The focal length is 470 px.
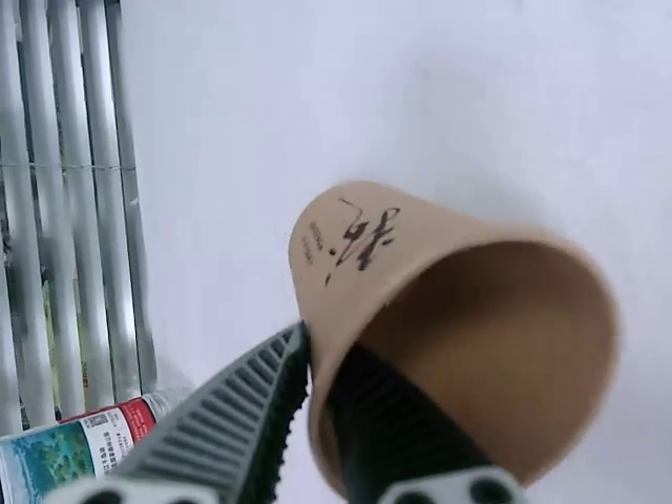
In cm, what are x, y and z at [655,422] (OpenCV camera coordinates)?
(9.1, 4.8, 13.5)

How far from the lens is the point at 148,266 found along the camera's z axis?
46.2 cm

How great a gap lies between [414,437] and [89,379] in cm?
50.9

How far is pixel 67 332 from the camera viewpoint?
49.0 centimetres

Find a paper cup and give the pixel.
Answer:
[461,348]

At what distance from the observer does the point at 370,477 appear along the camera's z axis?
0.08 meters

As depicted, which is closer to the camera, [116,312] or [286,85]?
[286,85]

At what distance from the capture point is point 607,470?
0.482 feet

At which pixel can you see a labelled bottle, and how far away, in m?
[64,450], 0.336 m

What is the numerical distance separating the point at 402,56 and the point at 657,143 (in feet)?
0.33

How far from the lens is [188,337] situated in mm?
407

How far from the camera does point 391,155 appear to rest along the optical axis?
200 millimetres

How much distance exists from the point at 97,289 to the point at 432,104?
0.44 metres

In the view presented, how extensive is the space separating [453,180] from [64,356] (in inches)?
18.45

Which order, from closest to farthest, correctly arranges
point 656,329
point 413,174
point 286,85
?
point 656,329 → point 413,174 → point 286,85

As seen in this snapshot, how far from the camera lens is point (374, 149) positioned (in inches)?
8.17

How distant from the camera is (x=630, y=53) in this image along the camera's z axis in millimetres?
130

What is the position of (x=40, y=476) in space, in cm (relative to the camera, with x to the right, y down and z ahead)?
(-19.8, 15.0, 31.8)

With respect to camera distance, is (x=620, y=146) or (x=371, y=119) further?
(x=371, y=119)
